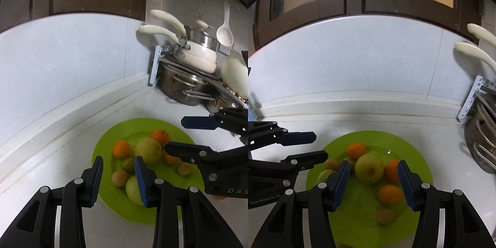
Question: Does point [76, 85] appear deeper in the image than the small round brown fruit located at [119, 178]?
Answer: Yes

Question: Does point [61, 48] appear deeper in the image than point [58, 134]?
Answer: No

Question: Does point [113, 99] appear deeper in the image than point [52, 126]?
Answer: Yes

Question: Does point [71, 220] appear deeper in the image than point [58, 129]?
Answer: No

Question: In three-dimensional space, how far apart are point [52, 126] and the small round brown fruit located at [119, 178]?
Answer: Roughly 170 mm

